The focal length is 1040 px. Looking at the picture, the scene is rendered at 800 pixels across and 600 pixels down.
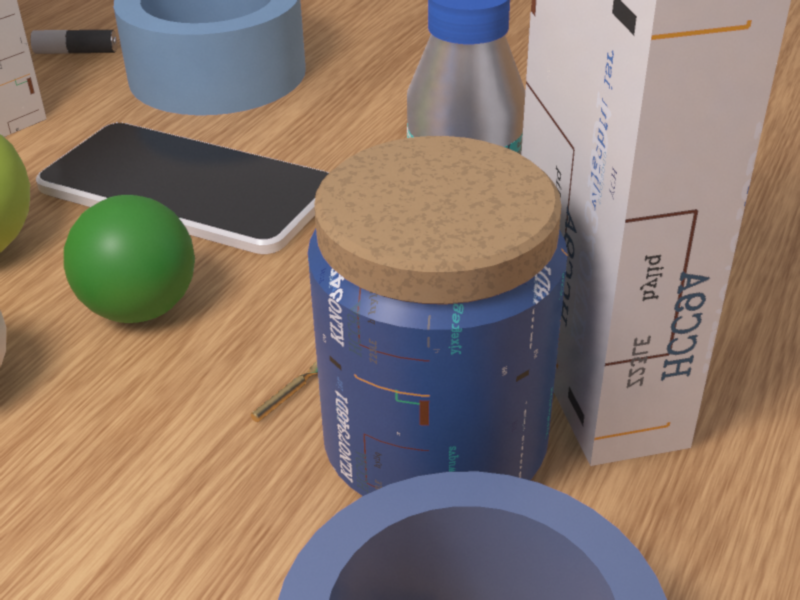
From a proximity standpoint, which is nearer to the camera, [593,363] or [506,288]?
[506,288]

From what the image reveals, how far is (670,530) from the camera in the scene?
1.148 feet

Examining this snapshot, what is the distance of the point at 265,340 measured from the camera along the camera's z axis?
43.1cm

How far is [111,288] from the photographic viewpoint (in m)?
0.409

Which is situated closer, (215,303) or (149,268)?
(149,268)

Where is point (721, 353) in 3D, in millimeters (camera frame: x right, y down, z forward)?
(129, 22, 420)

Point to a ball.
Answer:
(129, 258)

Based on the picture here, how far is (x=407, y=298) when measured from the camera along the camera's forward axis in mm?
298

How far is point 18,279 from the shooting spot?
467mm

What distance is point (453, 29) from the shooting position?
0.374 meters

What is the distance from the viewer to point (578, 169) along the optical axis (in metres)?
0.340

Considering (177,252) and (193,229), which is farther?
(193,229)

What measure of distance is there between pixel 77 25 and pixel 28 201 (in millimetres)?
260

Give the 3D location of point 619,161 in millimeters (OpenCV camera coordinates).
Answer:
(64, -40, 305)

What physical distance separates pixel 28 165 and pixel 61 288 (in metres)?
0.115

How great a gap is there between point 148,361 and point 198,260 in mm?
70

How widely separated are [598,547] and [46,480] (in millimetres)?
200

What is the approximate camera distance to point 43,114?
58.1cm
